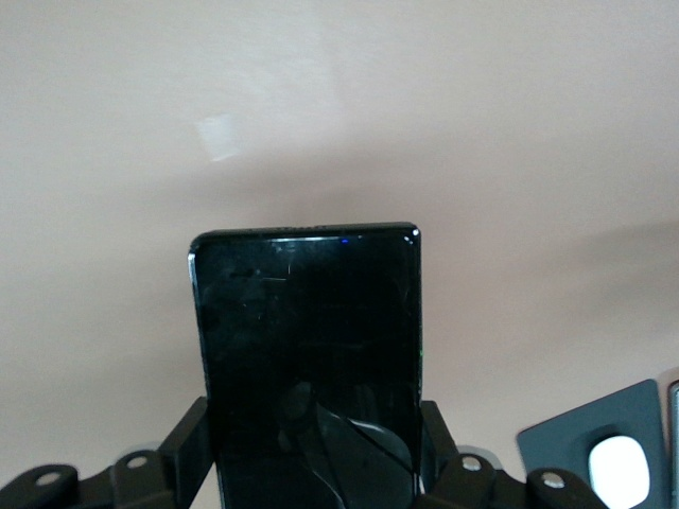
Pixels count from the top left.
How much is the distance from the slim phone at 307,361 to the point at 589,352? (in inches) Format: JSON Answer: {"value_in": 15.1}
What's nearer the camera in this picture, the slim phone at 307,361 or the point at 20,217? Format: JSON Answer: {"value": "slim phone at 307,361"}
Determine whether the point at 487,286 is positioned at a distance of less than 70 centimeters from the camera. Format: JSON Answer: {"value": true}
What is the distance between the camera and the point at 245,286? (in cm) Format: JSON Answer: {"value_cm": 13.1}
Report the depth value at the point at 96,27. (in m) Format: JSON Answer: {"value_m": 0.271}
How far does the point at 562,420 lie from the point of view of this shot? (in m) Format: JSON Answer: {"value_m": 0.436}
